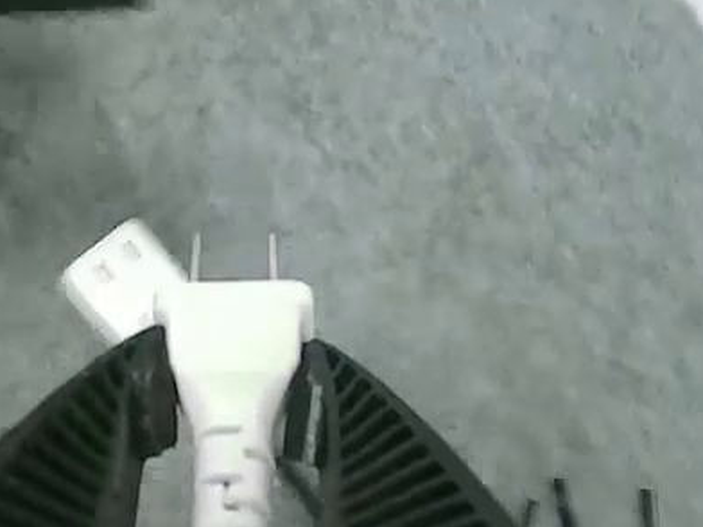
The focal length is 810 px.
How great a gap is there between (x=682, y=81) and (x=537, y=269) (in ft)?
0.507

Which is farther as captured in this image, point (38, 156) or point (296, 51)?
point (296, 51)

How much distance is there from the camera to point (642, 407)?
0.374 m

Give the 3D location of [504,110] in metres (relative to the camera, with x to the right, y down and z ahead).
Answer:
(0.071, -0.071, 0.380)

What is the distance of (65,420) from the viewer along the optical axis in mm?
103

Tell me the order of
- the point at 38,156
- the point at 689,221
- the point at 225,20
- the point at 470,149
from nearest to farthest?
the point at 38,156
the point at 225,20
the point at 470,149
the point at 689,221

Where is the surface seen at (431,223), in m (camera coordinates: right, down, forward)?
(0.034, -0.017, 0.346)

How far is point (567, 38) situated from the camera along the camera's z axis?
0.410 metres

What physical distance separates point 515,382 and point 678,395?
0.089 metres

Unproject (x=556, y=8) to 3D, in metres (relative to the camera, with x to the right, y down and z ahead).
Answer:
(0.103, -0.129, 0.412)

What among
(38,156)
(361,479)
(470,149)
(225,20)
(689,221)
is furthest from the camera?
(689,221)

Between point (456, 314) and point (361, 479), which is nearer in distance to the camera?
point (361, 479)

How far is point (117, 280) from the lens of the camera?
261 millimetres

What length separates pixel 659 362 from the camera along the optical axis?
0.384 m

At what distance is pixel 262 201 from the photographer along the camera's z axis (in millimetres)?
311

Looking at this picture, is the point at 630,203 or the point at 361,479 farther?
the point at 630,203

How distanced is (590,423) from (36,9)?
29.6 cm

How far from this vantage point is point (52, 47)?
287mm

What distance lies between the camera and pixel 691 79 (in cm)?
44.4

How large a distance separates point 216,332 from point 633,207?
1.042 ft

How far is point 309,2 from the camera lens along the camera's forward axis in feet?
1.129

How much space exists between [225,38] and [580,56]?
0.188 metres

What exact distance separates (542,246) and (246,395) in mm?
269
